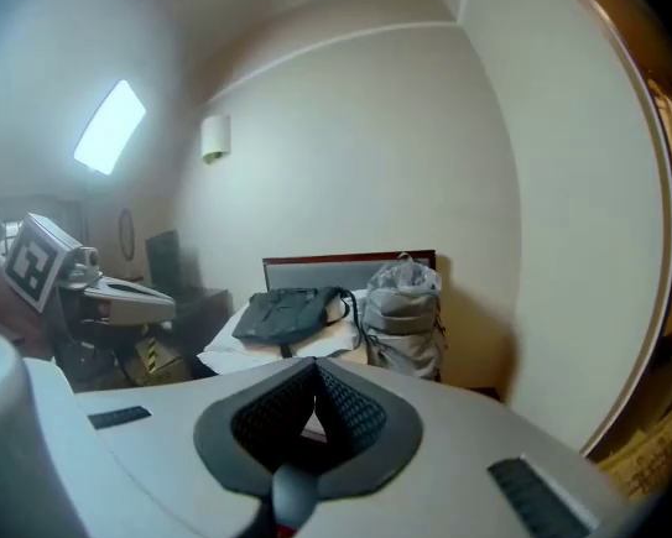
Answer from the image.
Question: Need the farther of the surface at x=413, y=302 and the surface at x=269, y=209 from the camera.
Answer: the surface at x=269, y=209

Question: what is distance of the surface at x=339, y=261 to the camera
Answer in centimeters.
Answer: 89.8 cm

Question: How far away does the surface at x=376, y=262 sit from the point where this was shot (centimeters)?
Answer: 84.4 cm

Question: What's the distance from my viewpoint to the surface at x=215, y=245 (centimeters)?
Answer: 116.2 cm

